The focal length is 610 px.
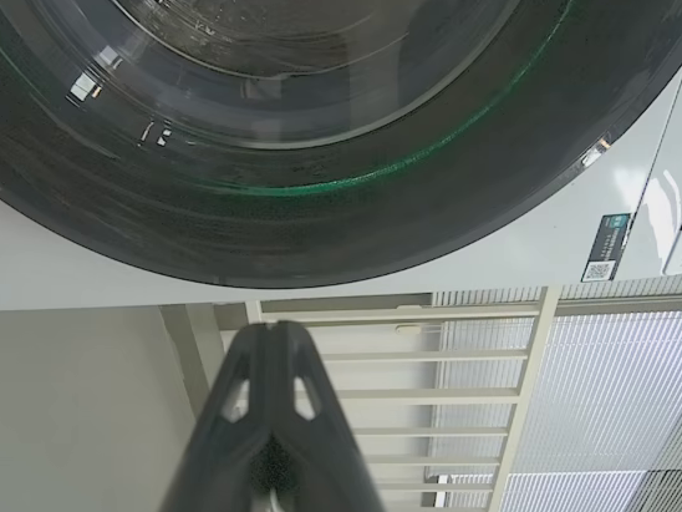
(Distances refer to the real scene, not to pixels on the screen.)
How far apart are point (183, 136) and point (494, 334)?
144.8 centimetres

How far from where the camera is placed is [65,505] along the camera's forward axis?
96.1 centimetres

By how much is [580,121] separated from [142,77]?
0.264 metres

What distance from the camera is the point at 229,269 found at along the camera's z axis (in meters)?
0.400

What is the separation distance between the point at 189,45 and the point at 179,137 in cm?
6.0

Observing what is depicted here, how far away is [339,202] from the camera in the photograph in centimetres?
38.9

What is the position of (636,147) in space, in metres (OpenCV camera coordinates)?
(0.192, -0.071, 0.413)

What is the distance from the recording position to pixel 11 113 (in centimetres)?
33.1

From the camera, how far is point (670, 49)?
324mm

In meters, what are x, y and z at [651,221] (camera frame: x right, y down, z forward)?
(0.223, -0.025, 0.460)

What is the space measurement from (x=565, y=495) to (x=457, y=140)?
2.378m

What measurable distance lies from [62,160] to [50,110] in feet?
0.101

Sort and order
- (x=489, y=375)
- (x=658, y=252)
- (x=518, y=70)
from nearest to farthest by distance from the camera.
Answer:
1. (x=518, y=70)
2. (x=658, y=252)
3. (x=489, y=375)

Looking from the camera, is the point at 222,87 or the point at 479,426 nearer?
the point at 222,87

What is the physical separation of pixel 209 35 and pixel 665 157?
31.1 centimetres

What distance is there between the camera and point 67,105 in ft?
1.118

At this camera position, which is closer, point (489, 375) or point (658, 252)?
point (658, 252)

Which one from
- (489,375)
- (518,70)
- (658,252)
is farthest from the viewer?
(489,375)

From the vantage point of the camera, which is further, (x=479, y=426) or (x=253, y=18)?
(x=479, y=426)

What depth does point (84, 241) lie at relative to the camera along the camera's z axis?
0.380m

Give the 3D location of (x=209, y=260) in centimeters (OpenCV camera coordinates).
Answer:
(-8.7, 0.4, 39.6)

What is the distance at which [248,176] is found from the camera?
1.246 ft

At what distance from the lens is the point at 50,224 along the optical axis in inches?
14.62
